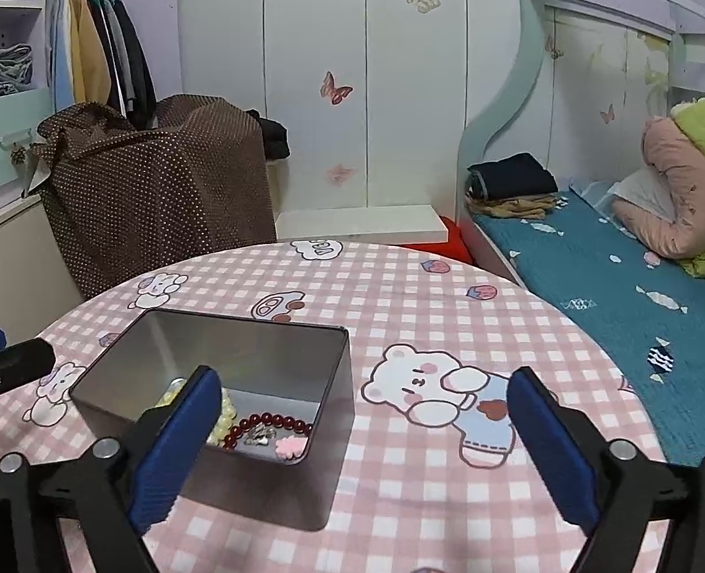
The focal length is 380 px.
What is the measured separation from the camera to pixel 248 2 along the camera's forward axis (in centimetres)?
114.3

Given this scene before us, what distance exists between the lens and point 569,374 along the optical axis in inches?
9.92

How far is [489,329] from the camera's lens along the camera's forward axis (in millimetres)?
312

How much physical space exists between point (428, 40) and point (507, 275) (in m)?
0.943

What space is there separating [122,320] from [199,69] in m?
1.345

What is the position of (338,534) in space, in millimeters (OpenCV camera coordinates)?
(-8, 129, 168)

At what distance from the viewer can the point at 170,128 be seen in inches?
30.52

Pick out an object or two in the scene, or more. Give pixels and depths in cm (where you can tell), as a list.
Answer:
- dark red bead bracelet (275, 424)
- silver metal tin (337, 359)
- round pink checked table (486, 334): 30.5 cm

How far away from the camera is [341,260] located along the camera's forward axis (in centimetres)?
44.0

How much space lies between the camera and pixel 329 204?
157.4cm

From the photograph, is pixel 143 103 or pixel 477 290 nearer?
pixel 477 290

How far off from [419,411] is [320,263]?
238 millimetres

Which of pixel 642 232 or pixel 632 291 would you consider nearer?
pixel 632 291

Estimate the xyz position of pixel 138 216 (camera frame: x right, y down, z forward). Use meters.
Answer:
(-0.496, -0.154, 0.777)

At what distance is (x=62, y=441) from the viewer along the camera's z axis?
0.679 feet

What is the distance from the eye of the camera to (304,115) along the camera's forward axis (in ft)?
4.567

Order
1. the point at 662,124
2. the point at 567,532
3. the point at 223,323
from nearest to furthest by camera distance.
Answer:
the point at 567,532 → the point at 223,323 → the point at 662,124

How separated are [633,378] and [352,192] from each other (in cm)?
125.0
